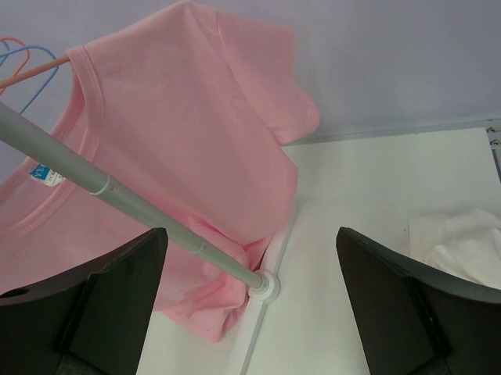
Q1. Would the NumPy slice img[:, :img.shape[1] // 2] include the part of the white garment seen at 459,244?
A. yes B. no
A1. B

Q2. Panning which way, right or left, would be a mistake if you want the blue label seen at 42,173 centred in the shot?
A. left B. right
A2. B

